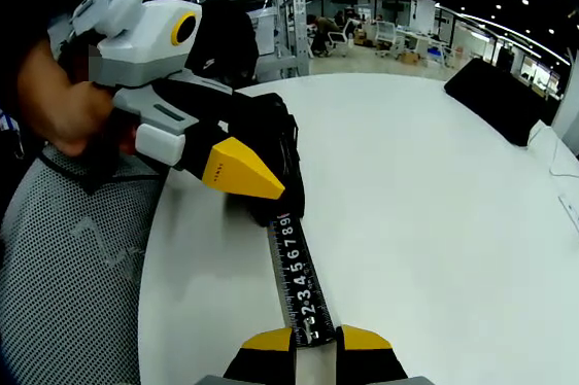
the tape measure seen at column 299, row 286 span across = 0.025 m.
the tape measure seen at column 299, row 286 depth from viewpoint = 0.125 m.
